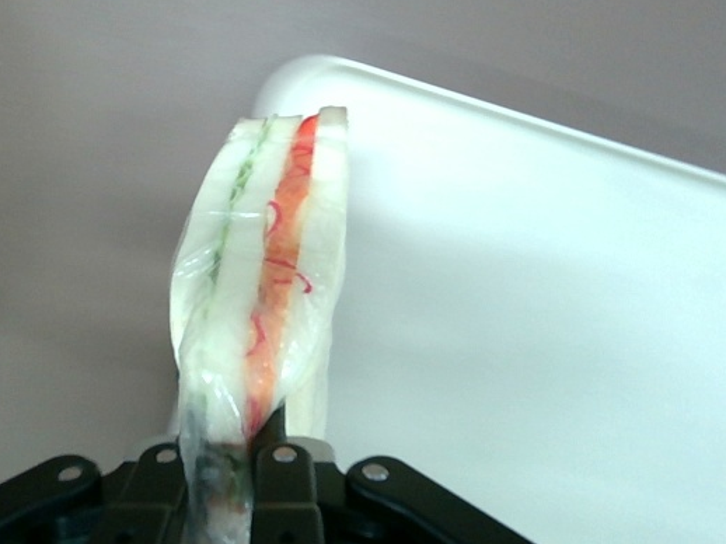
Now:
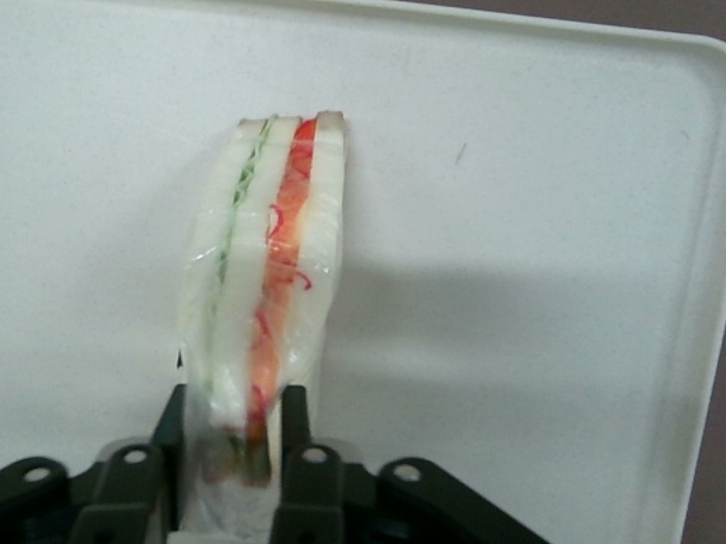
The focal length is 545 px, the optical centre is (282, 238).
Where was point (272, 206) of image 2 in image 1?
moved
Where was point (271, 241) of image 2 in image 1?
moved
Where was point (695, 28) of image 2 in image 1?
out of view
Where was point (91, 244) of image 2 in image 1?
[411, 299]
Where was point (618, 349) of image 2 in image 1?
out of view
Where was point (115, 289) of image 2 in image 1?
[420, 335]
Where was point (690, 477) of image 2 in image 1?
out of view
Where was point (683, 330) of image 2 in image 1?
out of view
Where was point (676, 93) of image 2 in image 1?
out of view
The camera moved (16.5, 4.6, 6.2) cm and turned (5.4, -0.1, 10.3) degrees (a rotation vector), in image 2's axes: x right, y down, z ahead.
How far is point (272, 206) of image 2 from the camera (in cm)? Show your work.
Match in image 1: it moved, so can't triangulate
Estimated depth ≈ 16.6 cm
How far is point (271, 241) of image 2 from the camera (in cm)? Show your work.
Match in image 1: it moved, so can't triangulate
Estimated depth ≈ 15.7 cm
